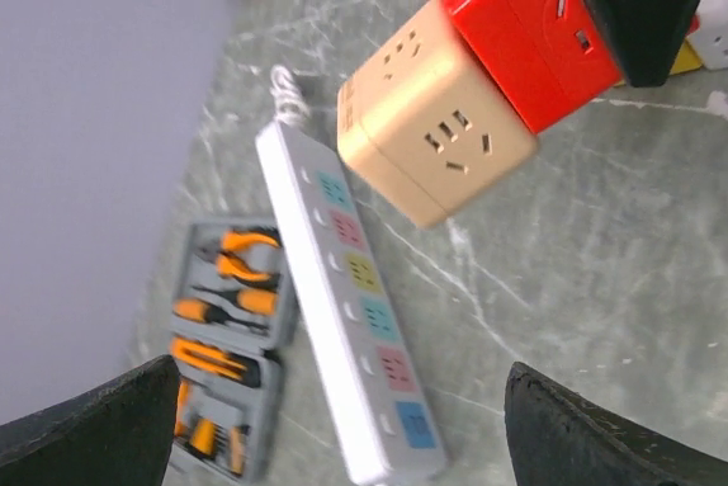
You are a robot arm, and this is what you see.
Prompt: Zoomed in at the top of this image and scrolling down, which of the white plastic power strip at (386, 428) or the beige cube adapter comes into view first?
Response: the beige cube adapter

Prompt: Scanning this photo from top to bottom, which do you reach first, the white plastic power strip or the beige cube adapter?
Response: the beige cube adapter

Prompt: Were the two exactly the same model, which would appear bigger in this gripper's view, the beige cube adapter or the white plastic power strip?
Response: the beige cube adapter

